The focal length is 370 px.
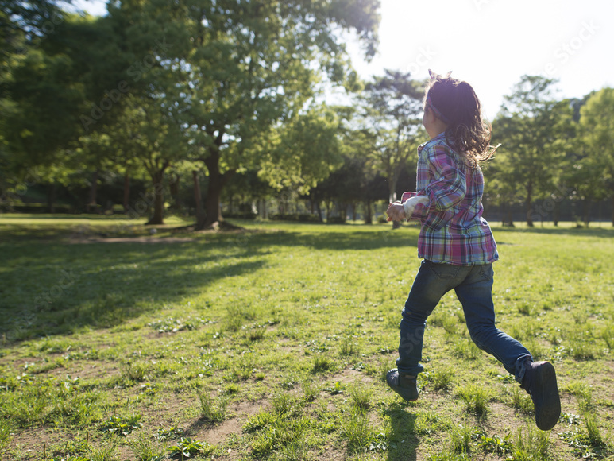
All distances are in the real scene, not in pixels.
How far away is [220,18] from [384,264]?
50.9 ft

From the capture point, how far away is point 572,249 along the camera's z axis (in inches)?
526

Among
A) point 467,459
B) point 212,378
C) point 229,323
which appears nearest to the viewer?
point 467,459

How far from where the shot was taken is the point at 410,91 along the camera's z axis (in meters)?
29.9

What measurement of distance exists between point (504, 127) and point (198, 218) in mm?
30937

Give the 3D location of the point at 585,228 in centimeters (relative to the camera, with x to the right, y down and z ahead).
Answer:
(2697, -20, 3420)

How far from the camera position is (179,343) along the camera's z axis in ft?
14.7

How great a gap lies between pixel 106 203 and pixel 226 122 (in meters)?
47.4

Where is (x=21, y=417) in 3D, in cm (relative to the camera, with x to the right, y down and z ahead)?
(-209, 138, 299)

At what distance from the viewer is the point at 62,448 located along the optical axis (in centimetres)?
259

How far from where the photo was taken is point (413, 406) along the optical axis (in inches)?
114

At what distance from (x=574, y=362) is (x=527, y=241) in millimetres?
16361

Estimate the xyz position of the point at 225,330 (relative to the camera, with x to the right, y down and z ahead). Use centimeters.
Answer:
(-100, 124, 484)

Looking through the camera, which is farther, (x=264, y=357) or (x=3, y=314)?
(x=3, y=314)

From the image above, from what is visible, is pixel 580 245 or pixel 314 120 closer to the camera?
pixel 580 245

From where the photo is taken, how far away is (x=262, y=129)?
17922 millimetres

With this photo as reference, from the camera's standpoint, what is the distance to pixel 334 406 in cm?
294

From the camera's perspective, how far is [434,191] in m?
2.28

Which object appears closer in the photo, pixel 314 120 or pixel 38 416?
pixel 38 416

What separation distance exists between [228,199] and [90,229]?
3184 centimetres

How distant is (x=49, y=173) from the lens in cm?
2561

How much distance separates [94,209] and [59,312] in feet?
166

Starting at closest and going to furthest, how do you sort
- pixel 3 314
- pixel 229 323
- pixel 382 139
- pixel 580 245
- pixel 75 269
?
pixel 229 323
pixel 3 314
pixel 75 269
pixel 580 245
pixel 382 139
